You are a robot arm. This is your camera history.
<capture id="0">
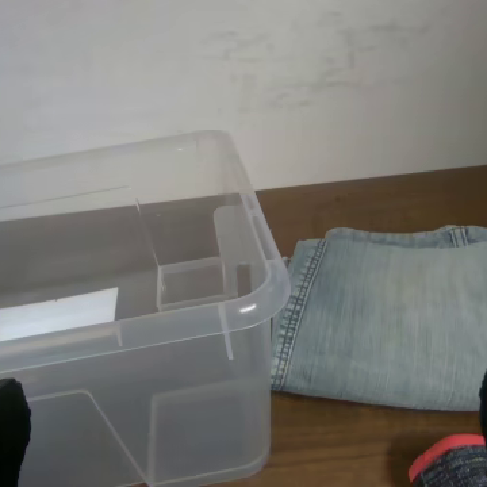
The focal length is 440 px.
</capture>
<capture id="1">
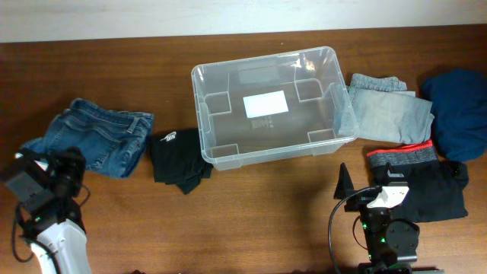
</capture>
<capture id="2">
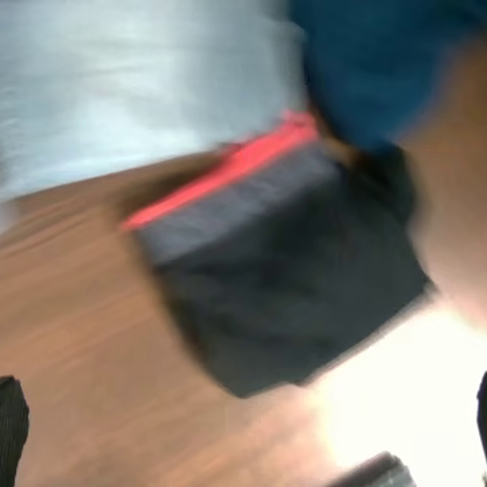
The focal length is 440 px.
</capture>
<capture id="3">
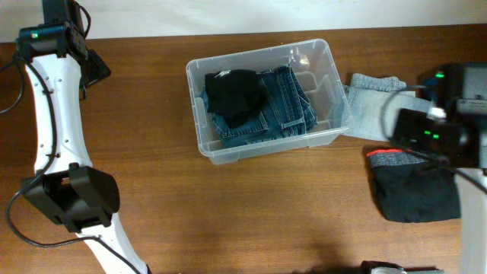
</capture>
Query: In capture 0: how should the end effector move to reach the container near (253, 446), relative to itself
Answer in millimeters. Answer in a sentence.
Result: The three-part move needed to put the fingertips on the container near (253, 446) is 10 millimetres right, 147 millimetres down and 114 millimetres forward.
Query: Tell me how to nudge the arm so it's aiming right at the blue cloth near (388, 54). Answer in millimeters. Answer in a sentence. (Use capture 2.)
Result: The lateral and vertical move bringing the gripper in line with the blue cloth near (388, 54) is 136 millimetres right and 61 millimetres up.
